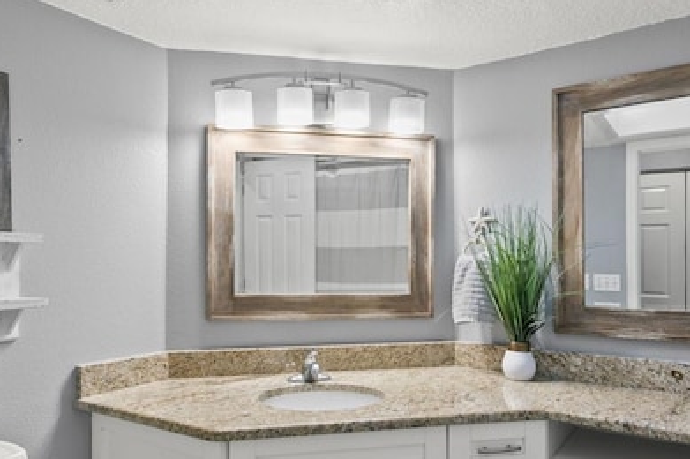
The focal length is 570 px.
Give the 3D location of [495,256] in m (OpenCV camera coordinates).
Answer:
(0.55, 0.10, 2.12)

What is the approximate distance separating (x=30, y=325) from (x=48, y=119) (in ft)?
2.11

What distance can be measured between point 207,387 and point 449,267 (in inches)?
42.5

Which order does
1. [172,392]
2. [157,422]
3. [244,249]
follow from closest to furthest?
[157,422], [172,392], [244,249]

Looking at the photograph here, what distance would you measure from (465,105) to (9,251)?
177cm

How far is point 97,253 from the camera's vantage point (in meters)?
1.88

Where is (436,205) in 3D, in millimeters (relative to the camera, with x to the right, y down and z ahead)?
(379, -96, 2377)

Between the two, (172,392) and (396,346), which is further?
(396,346)

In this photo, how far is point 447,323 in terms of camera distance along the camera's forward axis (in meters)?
2.35

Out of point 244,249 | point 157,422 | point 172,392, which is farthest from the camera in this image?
point 244,249

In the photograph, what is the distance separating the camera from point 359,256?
7.46 ft

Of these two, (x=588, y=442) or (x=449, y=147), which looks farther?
(x=449, y=147)

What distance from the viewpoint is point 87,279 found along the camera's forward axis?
6.05 feet

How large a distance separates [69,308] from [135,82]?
32.4 inches

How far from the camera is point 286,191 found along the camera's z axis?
2.22 metres

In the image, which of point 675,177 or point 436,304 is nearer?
point 675,177

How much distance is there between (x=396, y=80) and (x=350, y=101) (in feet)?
0.94

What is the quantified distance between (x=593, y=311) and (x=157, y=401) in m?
1.54

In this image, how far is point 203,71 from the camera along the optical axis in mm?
2175

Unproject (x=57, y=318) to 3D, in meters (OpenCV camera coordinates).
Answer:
(-0.91, 0.28, 1.76)

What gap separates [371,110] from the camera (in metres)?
2.33

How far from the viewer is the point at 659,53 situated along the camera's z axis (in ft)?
6.56

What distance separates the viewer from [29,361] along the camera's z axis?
1673 mm
